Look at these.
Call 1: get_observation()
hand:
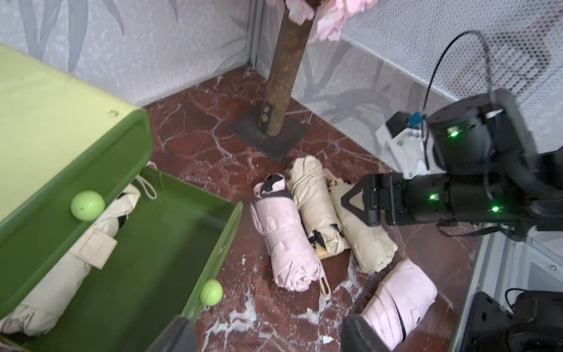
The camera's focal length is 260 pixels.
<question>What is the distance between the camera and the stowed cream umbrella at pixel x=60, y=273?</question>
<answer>8.8 inches or so.</answer>
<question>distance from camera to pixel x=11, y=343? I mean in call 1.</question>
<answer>7.6 inches from the camera.</answer>
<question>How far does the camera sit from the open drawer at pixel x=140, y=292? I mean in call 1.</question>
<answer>10.6 inches or so.</answer>
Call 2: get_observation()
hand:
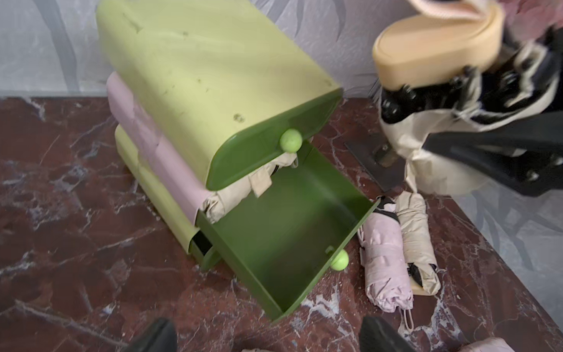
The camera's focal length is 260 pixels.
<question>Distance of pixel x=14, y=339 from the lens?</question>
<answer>9.5 inches.</answer>
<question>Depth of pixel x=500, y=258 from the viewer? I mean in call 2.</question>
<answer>It's roughly 23.2 inches from the lens.</answer>
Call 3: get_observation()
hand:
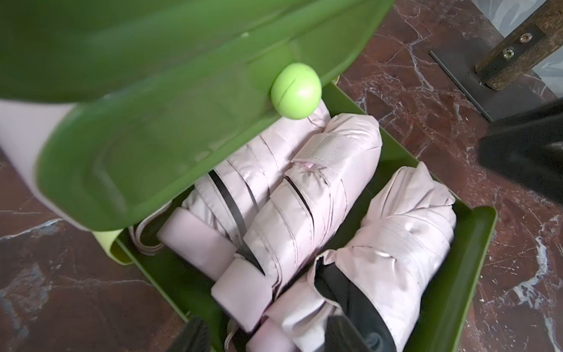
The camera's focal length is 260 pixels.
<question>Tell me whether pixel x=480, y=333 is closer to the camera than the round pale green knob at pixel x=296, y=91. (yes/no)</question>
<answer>No</answer>
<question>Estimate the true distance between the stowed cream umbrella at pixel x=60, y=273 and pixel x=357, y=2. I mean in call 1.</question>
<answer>Approximately 17.4 inches.</answer>
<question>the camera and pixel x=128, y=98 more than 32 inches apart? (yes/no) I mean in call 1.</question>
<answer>No</answer>
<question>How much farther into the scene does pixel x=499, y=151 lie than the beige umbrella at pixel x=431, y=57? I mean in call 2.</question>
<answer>Estimated 1.9 inches.</answer>
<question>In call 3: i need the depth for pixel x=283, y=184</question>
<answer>I'd estimate 6.7 inches.</answer>
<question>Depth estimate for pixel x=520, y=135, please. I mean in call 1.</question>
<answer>Pixel x=520, y=135 sits about 9.6 inches away.</answer>
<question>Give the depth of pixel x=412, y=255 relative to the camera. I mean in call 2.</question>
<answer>The depth is 17.5 inches.</answer>
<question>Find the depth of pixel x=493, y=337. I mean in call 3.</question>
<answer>I'd say 9.0 inches.</answer>
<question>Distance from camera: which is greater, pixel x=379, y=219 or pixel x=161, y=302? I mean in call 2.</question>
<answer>I think pixel x=379, y=219.</answer>
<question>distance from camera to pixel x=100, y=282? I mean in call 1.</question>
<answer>10.5 inches or so.</answer>
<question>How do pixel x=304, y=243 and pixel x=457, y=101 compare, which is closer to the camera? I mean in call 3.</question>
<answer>I'd say pixel x=304, y=243.</answer>
